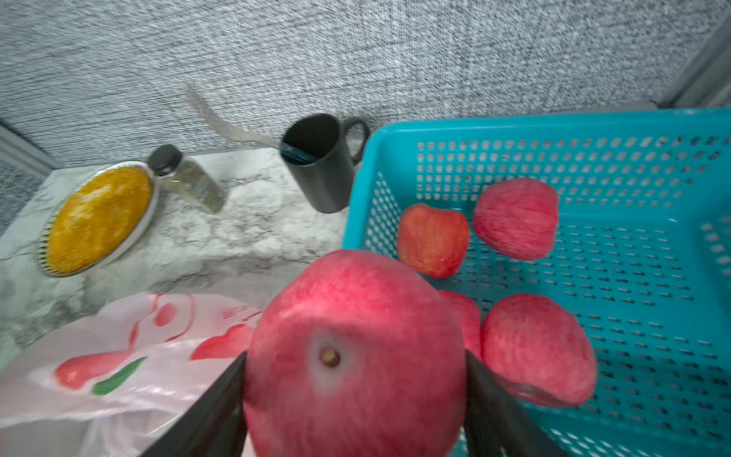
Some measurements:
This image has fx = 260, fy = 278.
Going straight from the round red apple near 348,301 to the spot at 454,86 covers 39 cm.
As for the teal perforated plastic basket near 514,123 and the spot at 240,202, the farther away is the spot at 240,202.
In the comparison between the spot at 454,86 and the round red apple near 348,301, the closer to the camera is the round red apple near 348,301.
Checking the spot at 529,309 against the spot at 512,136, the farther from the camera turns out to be the spot at 512,136.
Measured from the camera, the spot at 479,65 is 35 cm away.
